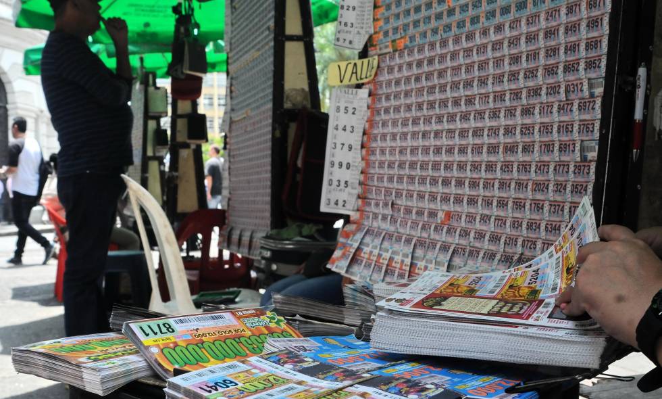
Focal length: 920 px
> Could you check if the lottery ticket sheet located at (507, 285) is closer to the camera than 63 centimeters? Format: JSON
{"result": false}
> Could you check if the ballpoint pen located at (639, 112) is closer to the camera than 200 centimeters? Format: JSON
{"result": true}
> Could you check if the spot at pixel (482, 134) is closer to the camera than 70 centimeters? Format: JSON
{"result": false}
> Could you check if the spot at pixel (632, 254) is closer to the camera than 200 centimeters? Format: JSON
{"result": true}
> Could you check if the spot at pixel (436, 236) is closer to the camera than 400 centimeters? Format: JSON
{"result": true}
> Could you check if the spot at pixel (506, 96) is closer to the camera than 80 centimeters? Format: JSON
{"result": false}
